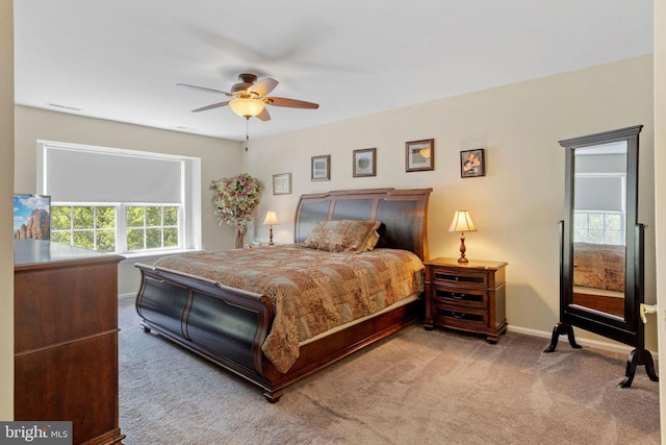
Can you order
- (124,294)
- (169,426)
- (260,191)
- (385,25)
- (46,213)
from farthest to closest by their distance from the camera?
(260,191), (124,294), (46,213), (385,25), (169,426)

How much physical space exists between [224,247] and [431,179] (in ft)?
13.0

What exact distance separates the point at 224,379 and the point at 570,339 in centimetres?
297

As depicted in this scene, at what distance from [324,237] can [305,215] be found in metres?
1.09

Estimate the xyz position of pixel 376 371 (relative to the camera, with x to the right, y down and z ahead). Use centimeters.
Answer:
(33, 115, 275)

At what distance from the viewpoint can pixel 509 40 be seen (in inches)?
107

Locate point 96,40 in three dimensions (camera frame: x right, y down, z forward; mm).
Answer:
(-1784, -1372, 2688)

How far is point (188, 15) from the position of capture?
2383 millimetres

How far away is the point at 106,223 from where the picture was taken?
5.29 m

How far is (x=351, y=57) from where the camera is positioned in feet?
9.96

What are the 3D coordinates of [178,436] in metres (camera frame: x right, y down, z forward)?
(-0.86, 1.18, 1.97)

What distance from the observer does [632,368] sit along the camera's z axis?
8.09 feet

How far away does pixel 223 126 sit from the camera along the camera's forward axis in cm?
546

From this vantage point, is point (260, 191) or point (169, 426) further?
point (260, 191)

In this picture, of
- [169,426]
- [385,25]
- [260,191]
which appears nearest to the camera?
[169,426]

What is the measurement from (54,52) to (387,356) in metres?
3.70

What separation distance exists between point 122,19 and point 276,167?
370cm

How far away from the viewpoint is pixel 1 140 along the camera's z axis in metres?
0.87

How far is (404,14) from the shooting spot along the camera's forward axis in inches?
93.4

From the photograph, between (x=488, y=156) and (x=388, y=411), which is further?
(x=488, y=156)

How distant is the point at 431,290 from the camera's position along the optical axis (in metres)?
3.73

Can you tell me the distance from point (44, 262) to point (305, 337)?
153cm

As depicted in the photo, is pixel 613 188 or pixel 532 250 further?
pixel 532 250
